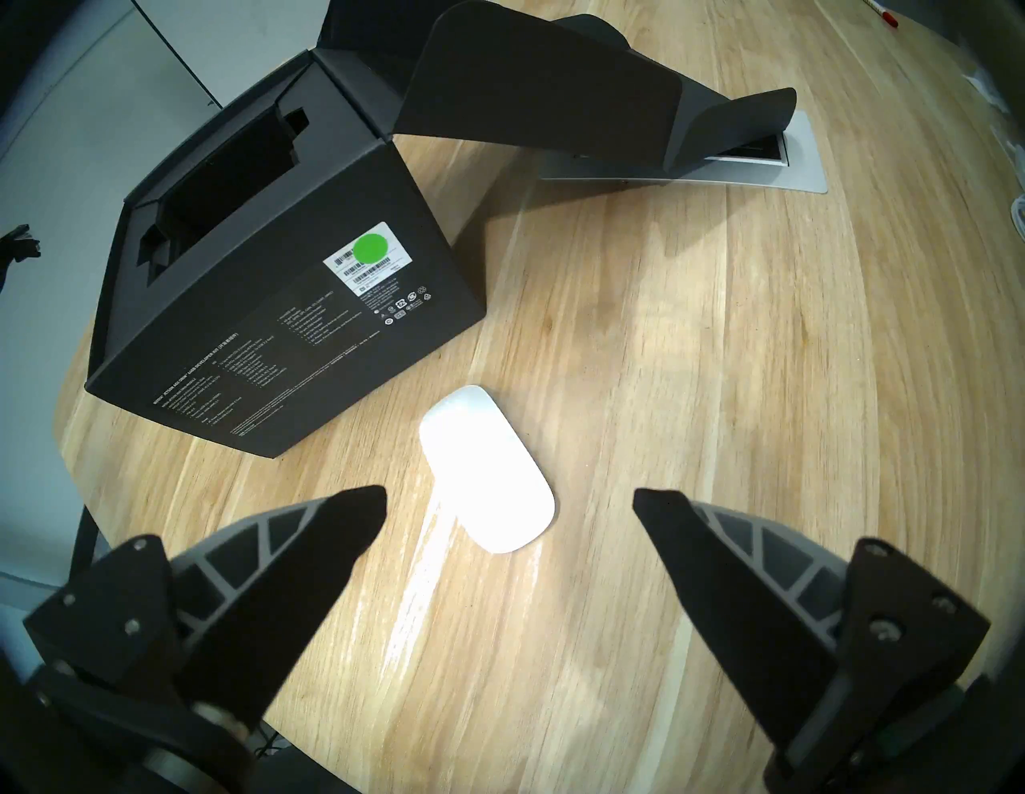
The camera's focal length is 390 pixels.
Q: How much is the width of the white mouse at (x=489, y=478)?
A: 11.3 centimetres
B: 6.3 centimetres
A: B
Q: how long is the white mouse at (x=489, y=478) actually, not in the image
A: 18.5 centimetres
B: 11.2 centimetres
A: B
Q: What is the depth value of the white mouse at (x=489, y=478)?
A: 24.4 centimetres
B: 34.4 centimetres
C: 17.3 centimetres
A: A
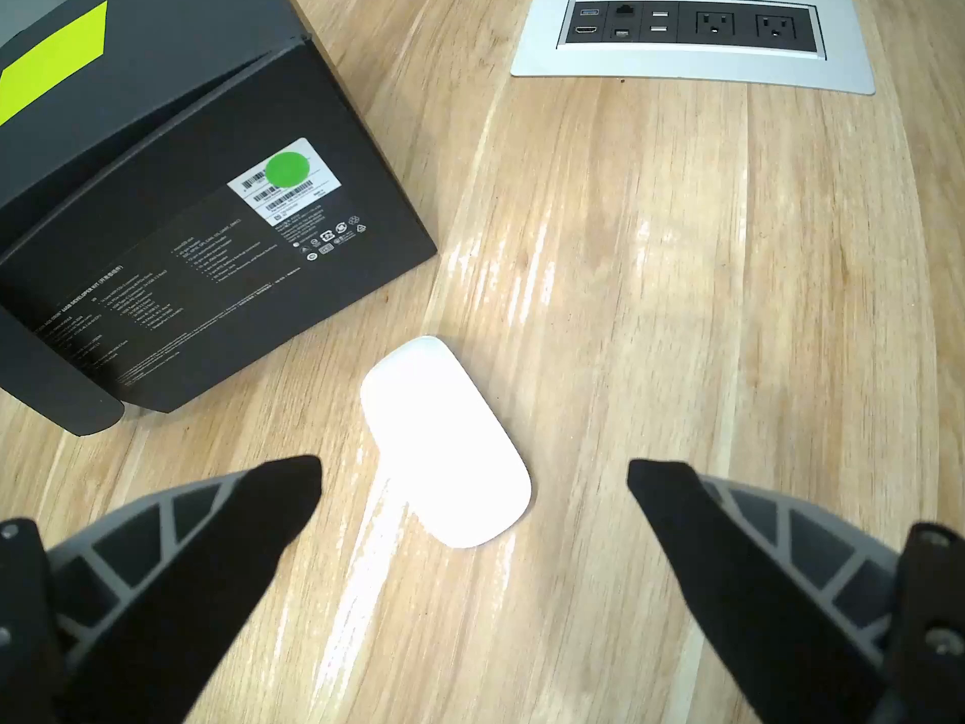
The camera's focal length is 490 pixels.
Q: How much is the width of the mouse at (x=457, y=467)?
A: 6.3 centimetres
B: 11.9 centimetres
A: A
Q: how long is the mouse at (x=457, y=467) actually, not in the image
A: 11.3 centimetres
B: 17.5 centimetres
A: A
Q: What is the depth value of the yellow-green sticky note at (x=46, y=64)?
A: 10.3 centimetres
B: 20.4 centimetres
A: B
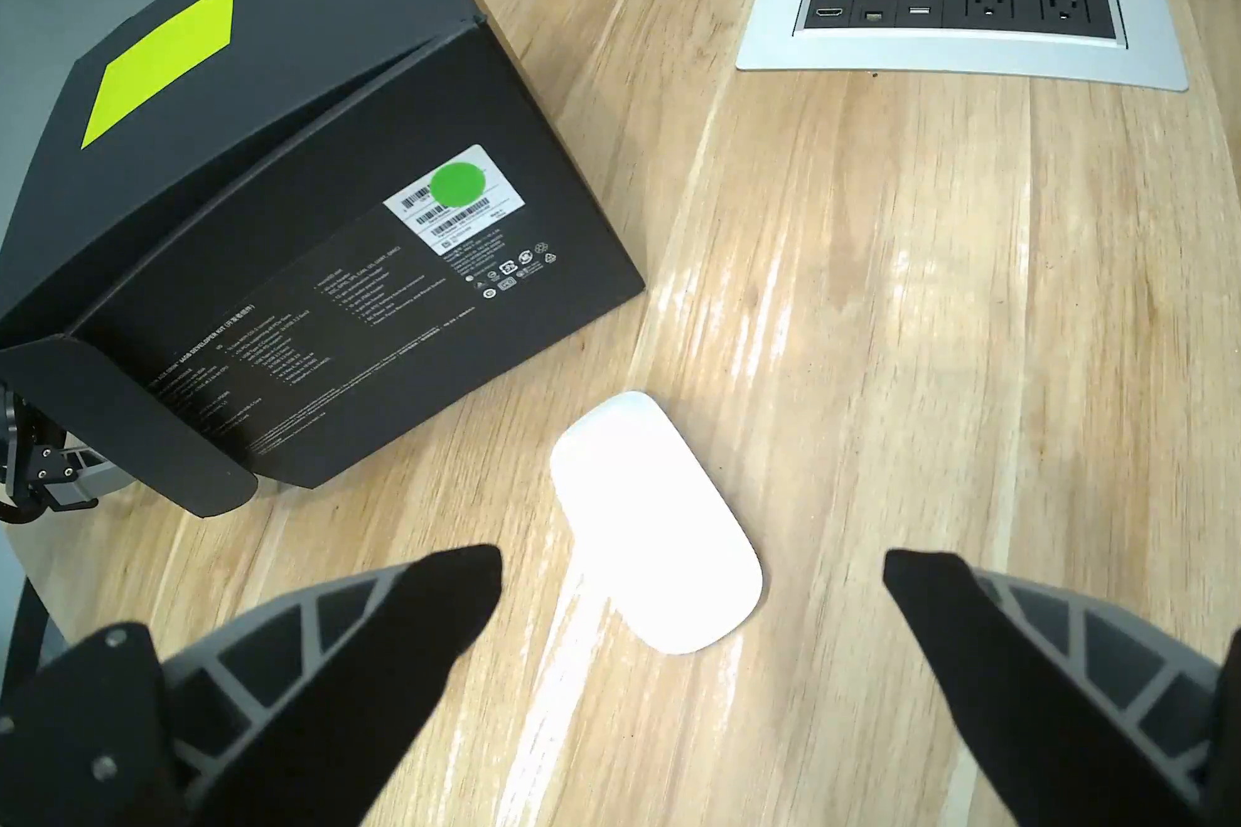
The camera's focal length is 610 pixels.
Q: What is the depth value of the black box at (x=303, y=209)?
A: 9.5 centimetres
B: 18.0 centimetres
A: B
